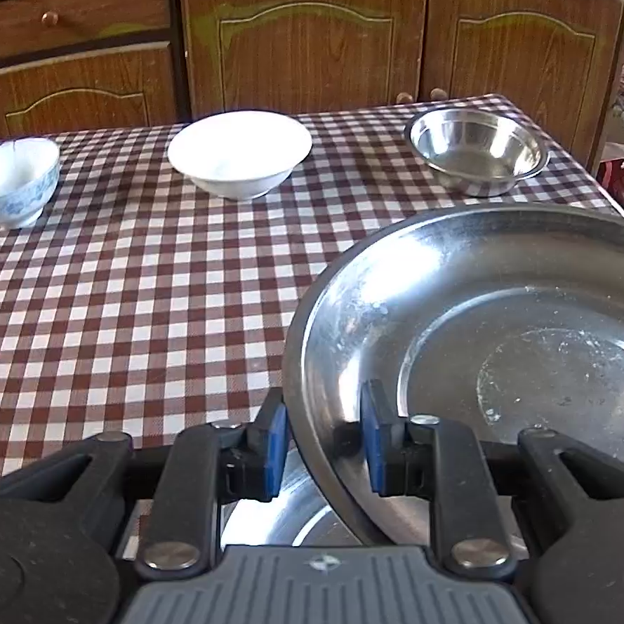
**Question:** From this view, does the white bowl located at (234, 154) appear narrower than 11 cm?
**Answer:** no

**Question:** What is the depth of the steel plate located at (500, 319) relative to the small blue-patterned white cup-bowl located at (16, 201), as seen from the camera: closer or farther?
**Answer:** closer

**Question:** Down or up in the picture: which way must the steel plate located at (500, 319) go to end up at the small stainless-steel bowl located at (480, 154)?
**Answer:** up

**Question:** In the wrist camera image, does the small blue-patterned white cup-bowl located at (16, 201) need to be moved right or left to be at the steel plate located at (500, 319)?
**Answer:** right

**Question:** Could you check if the small blue-patterned white cup-bowl located at (16, 201) is to the left or right of the white bowl located at (234, 154) in this image?
**Answer:** left

